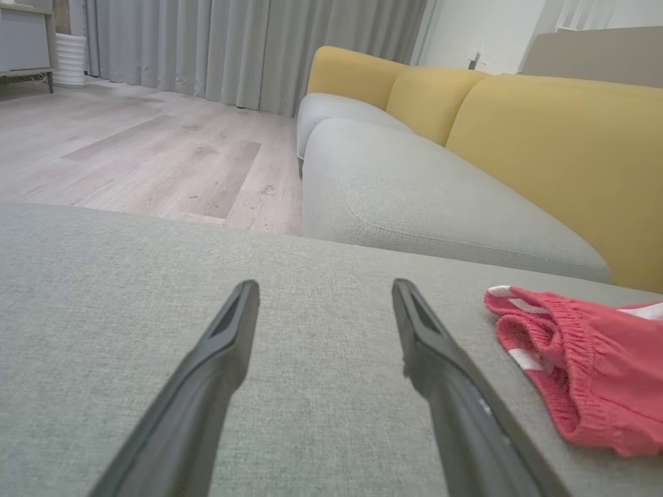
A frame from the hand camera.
Report the point-to-point distance between the gathered waistband seen at [565, 359] and the sofa seen at [572, 138].
Options: 88 centimetres | 25 centimetres | 47 centimetres

88 centimetres

Where along the depth axis is the sofa seen at [572, 138], counting from the camera?
Options: 87 centimetres | 46 centimetres | 164 centimetres | 311 centimetres

87 centimetres

Is it the gathered waistband seen at [565, 359] or the point at [268, 72] that's closer to the camera?
Options: the point at [268, 72] | the gathered waistband seen at [565, 359]

the gathered waistband seen at [565, 359]

What is the range offset of the point at [231, 88] behind the point at [92, 110]?
Options: 120 centimetres | 77 centimetres | 32 centimetres | 50 centimetres

120 centimetres

